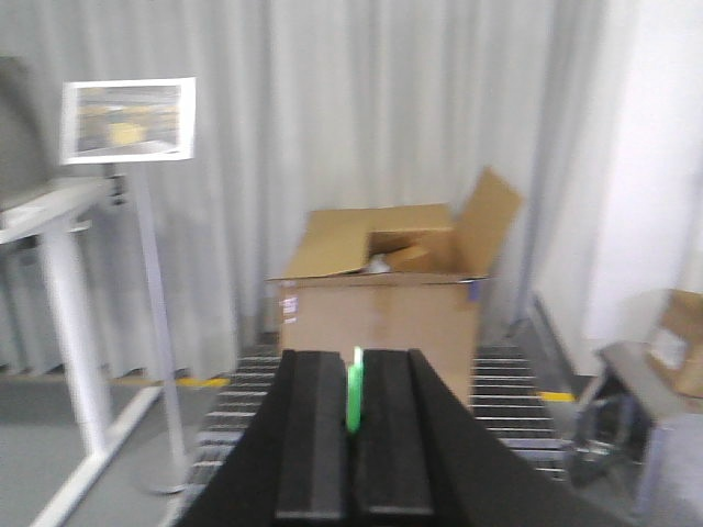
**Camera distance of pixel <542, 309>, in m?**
~1.976 m

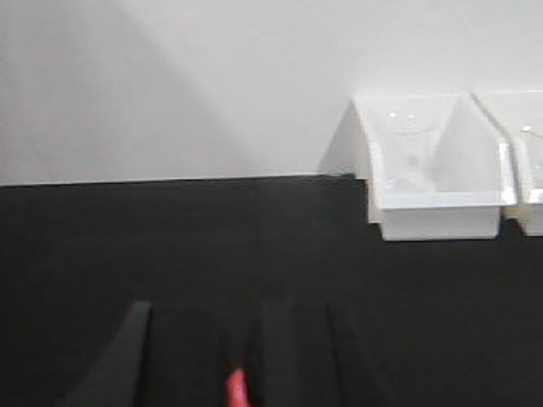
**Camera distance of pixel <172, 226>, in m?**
~0.987 m

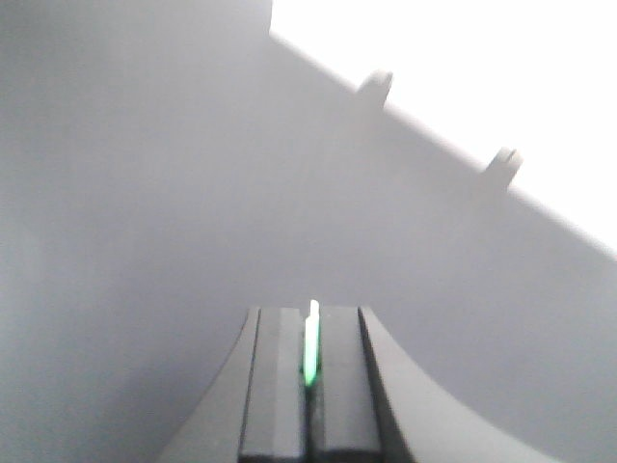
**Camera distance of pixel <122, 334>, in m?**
~0.298 m

